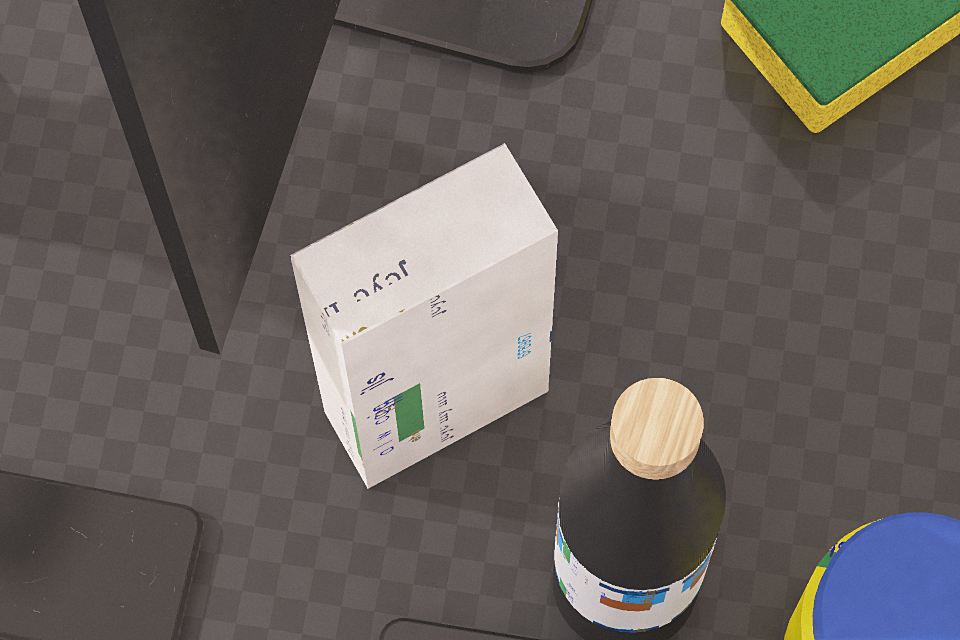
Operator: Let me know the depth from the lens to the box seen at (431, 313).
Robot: Depth: 92.4 centimeters.
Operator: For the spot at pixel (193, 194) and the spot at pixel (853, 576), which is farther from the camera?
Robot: The farther one is the spot at pixel (853, 576).
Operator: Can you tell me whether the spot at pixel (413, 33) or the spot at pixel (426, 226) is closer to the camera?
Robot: Should be the spot at pixel (426, 226).
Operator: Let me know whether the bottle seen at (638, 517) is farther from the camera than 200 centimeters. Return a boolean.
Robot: False
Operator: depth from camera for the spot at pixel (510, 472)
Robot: It's roughly 108.8 centimeters from the lens.
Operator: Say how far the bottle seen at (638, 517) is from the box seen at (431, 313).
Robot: 10.3 centimeters or so.
